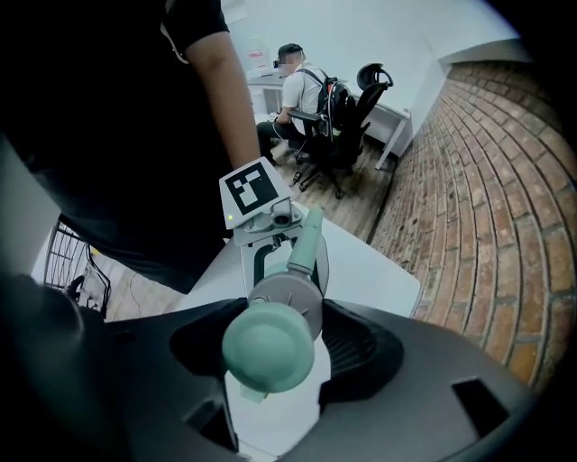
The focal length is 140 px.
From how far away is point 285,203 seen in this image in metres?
0.154

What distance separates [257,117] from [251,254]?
6.325ft

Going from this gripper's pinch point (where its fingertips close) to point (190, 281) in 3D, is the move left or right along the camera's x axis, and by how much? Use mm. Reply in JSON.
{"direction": "left", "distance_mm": 264}

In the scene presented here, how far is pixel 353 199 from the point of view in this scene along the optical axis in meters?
1.266

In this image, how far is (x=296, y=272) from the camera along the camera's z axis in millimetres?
103

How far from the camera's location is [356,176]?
1377mm

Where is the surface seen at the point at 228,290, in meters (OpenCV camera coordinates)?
(-0.154, 0.155, 0.347)

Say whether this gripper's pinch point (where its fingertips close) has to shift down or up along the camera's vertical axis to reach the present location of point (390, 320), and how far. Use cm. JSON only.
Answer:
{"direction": "up", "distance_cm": 1.7}

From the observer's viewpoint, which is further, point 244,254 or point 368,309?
point 244,254

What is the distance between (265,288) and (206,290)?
35.9 cm

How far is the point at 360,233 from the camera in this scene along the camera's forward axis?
1.135 meters

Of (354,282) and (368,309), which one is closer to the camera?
(368,309)

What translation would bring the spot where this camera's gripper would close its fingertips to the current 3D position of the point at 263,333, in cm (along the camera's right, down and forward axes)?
(-0.2, -1.1, -5.7)

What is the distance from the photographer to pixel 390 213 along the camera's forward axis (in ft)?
2.988

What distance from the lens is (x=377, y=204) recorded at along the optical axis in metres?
1.230

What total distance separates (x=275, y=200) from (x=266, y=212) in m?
0.017

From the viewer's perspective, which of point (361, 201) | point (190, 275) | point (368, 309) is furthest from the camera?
point (361, 201)

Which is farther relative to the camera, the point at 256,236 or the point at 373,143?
the point at 373,143

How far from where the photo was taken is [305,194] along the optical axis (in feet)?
4.350

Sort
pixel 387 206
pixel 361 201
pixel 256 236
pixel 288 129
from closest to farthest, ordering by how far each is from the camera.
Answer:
pixel 256 236, pixel 288 129, pixel 387 206, pixel 361 201

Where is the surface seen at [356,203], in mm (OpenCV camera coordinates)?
(723, -308, 1248)

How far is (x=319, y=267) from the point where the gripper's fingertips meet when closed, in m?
0.091

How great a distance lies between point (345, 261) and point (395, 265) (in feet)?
0.552

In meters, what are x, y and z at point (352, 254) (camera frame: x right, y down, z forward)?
(0.200, 0.060, 0.369)

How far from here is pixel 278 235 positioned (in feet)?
0.620

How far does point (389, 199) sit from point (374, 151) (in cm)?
101.2

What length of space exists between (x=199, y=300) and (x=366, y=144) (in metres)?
2.427
